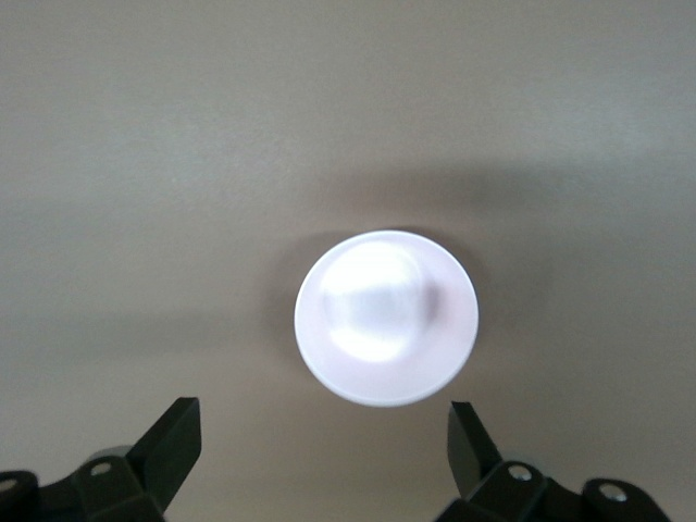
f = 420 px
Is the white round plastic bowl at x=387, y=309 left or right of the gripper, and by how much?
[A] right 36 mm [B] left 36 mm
A
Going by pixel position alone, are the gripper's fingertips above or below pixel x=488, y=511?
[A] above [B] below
A
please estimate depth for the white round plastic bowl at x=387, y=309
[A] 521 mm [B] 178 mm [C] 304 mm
C
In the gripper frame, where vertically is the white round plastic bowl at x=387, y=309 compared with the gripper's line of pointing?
up 18 mm
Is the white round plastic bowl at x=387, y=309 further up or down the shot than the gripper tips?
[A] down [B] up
B
